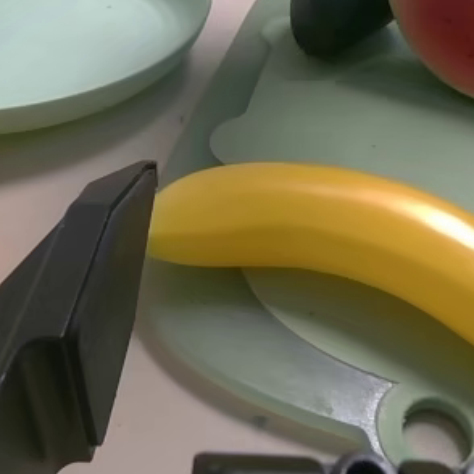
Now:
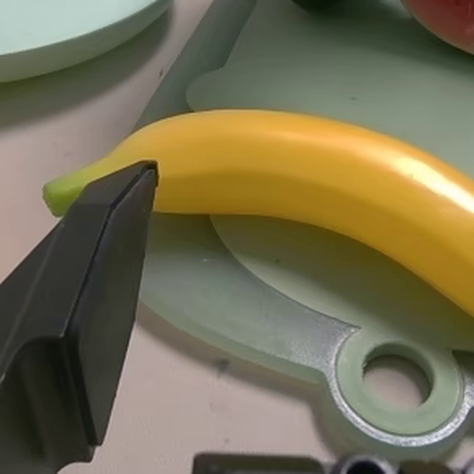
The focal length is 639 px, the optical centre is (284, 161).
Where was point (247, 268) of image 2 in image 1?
[281, 321]
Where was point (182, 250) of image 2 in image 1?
[216, 304]
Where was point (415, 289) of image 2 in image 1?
[448, 343]
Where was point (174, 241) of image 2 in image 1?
[207, 294]
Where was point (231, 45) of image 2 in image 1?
[249, 92]
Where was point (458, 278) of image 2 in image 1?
out of view
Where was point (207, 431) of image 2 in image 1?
out of view
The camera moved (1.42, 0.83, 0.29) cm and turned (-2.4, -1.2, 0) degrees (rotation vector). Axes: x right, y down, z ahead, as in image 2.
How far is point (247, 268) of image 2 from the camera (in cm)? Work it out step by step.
Match in image 1: (281, 321)
Lens distortion: small
Corrected for the turn = (281, 321) rotated by (2.4, 1.2, 0) degrees = (294, 293)
Parallax in x = 294 - 247 = 47 px
Pixels from centre = 294 - 284 = 10 px
Depth = (focal length * move right - pixels from centre * move ahead) / parallax = (639 * 1.42 - 10 * 0.29) / 47 = (907.38 - 2.9) / 47 = 904.48 / 47 = 19.2 cm
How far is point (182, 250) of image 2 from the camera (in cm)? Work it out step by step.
Match in image 1: (216, 304)
Lens distortion: small
Corrected for the turn = (216, 304) rotated by (2.4, 1.2, 0) degrees = (230, 276)
Parallax in x = 230 - 182 = 48 px
Pixels from centre = 230 - 284 = -54 px
Depth = (focal length * move right - pixels from centre * move ahead) / parallax = (639 * 1.42 - (-54) * 0.29) / 48 = (907.38 - (-15.66)) / 48 = 923.04 / 48 = 19.2 cm
